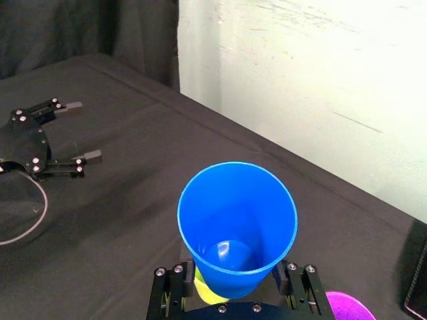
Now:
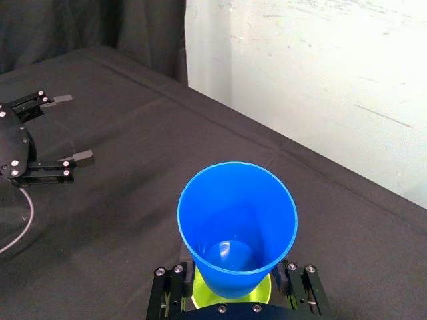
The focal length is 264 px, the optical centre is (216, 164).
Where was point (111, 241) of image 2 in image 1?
[114, 230]
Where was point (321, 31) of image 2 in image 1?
[302, 45]
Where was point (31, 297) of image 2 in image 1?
[46, 276]
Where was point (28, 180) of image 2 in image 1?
[46, 175]
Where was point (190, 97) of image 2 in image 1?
[183, 103]
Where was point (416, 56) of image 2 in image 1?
[382, 70]
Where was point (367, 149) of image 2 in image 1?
[344, 152]
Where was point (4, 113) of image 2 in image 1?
[24, 118]
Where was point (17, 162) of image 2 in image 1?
[37, 159]
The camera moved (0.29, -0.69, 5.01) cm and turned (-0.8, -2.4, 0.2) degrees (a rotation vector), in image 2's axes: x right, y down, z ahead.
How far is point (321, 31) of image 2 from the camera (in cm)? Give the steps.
Match in image 1: (302, 45)
Lens distortion: small
Corrected for the turn = (302, 45) rotated by (0.8, 2.4, -0.2) degrees = (315, 38)
Disparity in y = 38 - 31 = 7 px, too small to triangulate
Depth ~ 56.6 cm
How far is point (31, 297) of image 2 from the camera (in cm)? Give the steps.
Match in image 1: (46, 276)
Lens distortion: small
Corrected for the turn = (46, 276) rotated by (0.8, 2.4, -0.2) degrees = (63, 269)
Disparity in x = 63 - 31 = 32 px
Pixels from centre = 63 - 216 = -153 px
Depth = (focal length * move right - pixels from centre * move ahead) / disparity = (264 * 0.29 - (-153) * 5.01) / 32 = (76.56 - (-766.53)) / 32 = 843.09 / 32 = 26.3 cm
